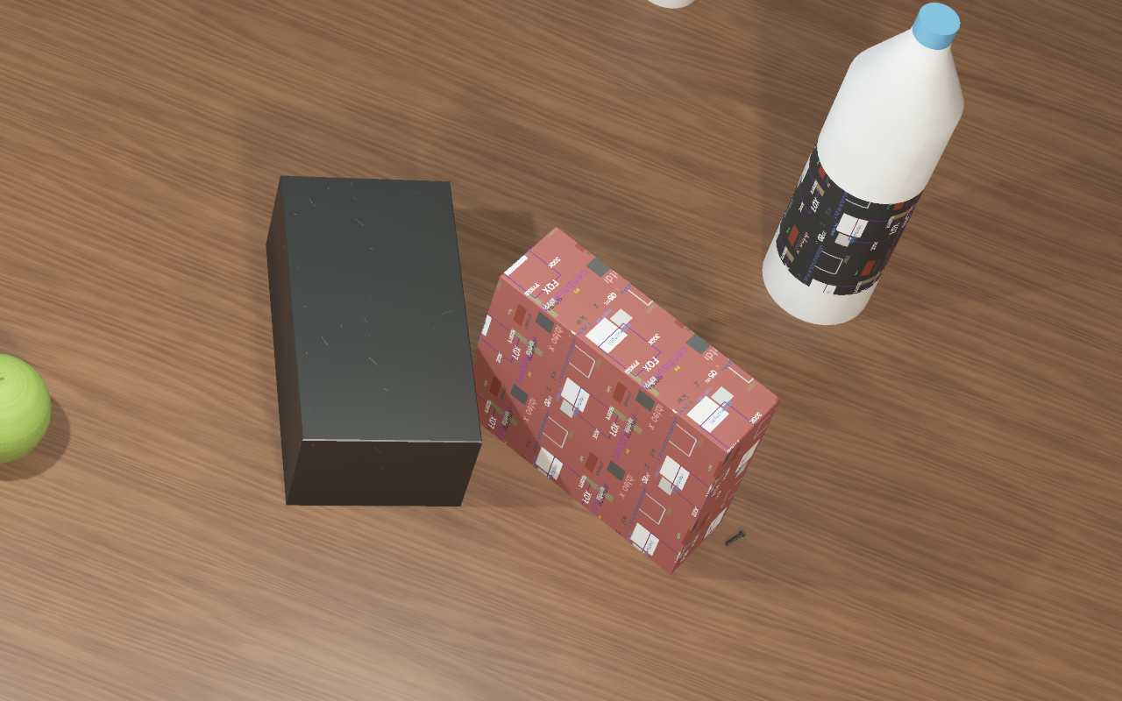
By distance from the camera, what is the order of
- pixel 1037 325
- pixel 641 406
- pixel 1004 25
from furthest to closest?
pixel 1004 25, pixel 1037 325, pixel 641 406

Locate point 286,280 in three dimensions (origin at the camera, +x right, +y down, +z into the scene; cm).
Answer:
(-19.7, -5.0, 206.2)

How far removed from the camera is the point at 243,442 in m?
2.065

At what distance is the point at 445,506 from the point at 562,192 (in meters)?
0.316

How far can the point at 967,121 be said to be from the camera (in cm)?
239.5

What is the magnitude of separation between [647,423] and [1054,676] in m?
0.371

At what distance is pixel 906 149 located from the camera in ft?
6.770

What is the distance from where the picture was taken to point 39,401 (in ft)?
6.494

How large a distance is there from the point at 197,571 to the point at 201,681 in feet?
0.281

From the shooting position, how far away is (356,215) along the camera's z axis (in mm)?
2094

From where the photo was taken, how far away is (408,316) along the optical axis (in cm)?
205.2

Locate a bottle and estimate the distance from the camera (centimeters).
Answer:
(867, 172), 209.0 centimeters

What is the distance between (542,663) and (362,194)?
37.1 cm

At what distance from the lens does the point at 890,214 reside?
6.980 feet

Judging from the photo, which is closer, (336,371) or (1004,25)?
(336,371)

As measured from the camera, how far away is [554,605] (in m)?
2.041

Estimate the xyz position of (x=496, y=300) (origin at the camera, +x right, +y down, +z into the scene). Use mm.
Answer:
(-45, -35, 2011)

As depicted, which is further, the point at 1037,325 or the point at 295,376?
the point at 1037,325
